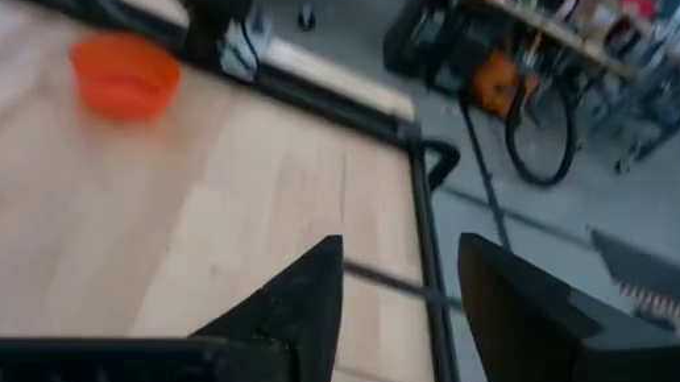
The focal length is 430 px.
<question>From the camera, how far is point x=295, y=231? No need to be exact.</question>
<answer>0.50 meters</answer>
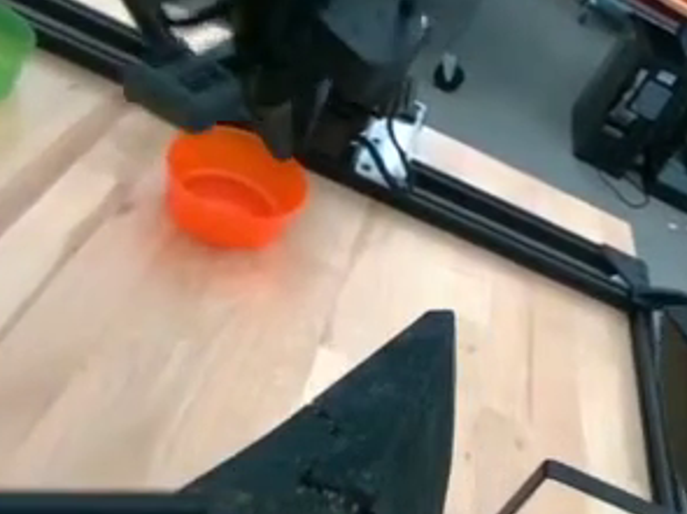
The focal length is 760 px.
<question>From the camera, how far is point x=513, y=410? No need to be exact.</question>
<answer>0.61 meters</answer>
